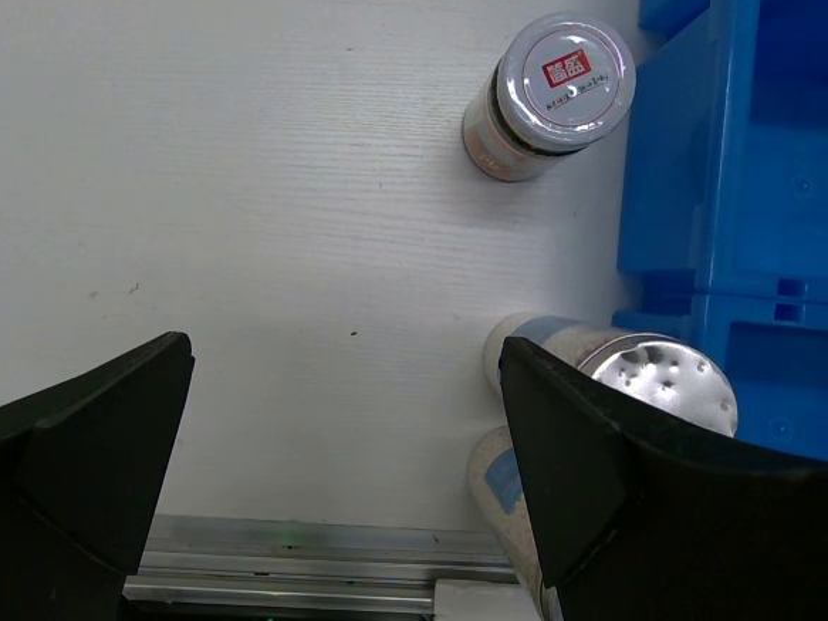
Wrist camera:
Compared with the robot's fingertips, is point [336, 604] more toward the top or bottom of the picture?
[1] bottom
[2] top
1
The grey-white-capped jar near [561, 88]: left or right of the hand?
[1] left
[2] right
2
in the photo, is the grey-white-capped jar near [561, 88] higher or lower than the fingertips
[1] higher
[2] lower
1
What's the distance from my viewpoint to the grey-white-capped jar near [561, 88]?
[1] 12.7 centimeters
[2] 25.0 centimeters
2
